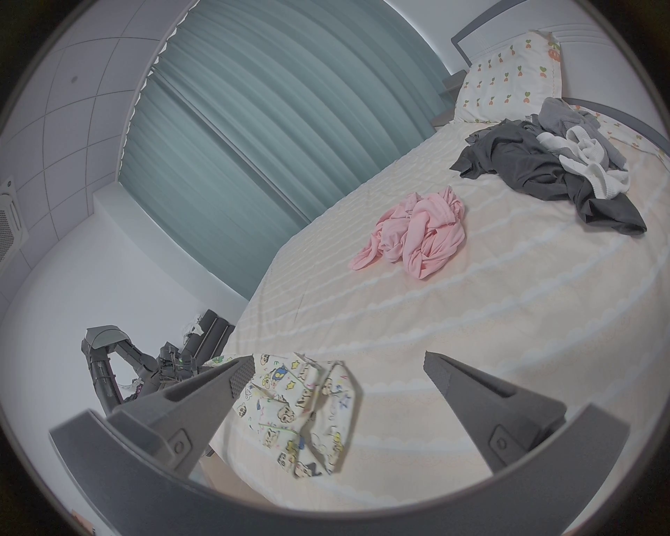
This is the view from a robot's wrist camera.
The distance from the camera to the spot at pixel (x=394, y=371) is 24 centimeters.
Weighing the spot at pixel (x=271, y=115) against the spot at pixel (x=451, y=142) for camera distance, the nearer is the spot at pixel (x=451, y=142).
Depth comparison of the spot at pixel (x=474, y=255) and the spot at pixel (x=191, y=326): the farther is the spot at pixel (x=191, y=326).
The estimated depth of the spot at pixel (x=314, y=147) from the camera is 125 centimeters.
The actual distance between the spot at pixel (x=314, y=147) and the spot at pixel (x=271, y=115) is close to 44 centimeters.
